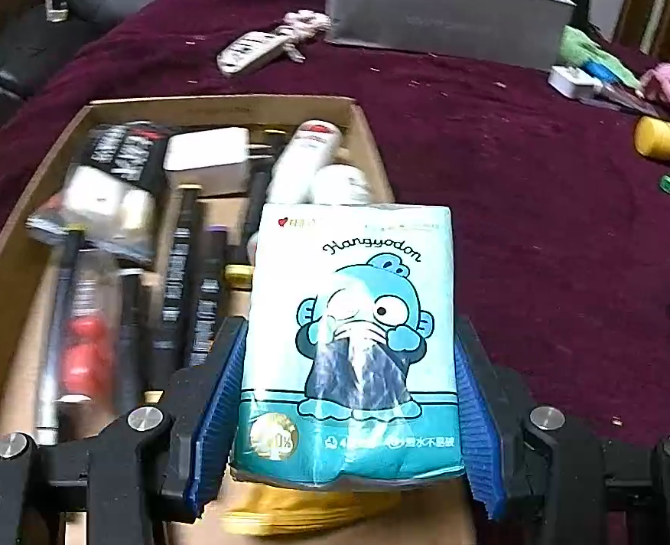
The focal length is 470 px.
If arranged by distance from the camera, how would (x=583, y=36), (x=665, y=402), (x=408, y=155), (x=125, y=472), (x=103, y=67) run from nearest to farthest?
(x=125, y=472) < (x=665, y=402) < (x=408, y=155) < (x=103, y=67) < (x=583, y=36)

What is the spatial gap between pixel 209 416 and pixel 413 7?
47.8 cm

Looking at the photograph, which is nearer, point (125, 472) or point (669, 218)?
point (125, 472)

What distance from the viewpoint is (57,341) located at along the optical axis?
0.17m

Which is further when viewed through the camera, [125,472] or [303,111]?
[303,111]

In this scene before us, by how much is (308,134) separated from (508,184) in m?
0.15

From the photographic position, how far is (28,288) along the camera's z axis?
8.37 inches

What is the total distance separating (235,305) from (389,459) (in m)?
0.15

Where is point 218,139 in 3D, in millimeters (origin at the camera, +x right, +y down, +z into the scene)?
(-74, -82, 280)

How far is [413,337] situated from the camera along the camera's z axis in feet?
0.33

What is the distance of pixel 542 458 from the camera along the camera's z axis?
0.07m

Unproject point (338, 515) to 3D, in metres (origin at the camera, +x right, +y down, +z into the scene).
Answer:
(0.001, 0.088, 0.153)

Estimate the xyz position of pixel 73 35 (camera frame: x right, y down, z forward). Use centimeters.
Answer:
(-78.8, -67.3, 110.1)

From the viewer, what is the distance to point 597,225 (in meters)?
0.30

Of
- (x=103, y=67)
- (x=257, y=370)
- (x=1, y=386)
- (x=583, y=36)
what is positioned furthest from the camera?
(x=583, y=36)

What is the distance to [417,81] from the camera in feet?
1.41

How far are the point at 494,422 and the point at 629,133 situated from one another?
18.63 inches

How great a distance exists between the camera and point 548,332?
0.24 m

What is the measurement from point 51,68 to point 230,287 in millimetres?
1186

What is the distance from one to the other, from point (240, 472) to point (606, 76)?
1.977 feet

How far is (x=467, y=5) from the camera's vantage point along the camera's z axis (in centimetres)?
42.9

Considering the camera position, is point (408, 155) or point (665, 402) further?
point (408, 155)

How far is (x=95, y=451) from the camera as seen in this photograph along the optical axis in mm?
66
